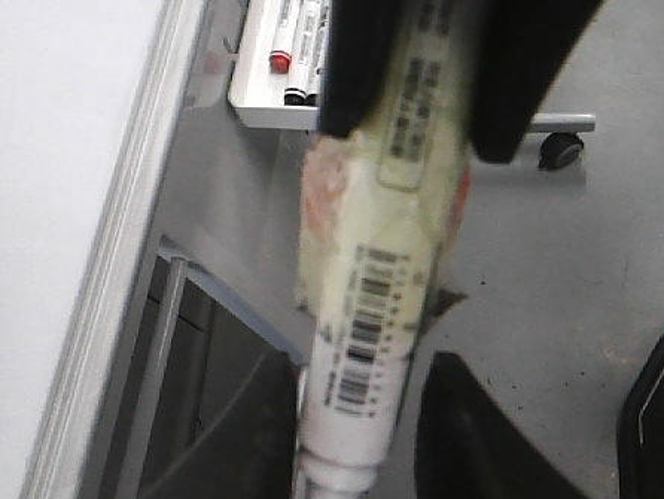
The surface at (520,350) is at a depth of 1053 mm.
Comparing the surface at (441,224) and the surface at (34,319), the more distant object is the surface at (34,319).
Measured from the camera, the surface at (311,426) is 106 mm away.
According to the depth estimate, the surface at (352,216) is 96 mm from the camera.
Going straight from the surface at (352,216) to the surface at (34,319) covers 204 mm.
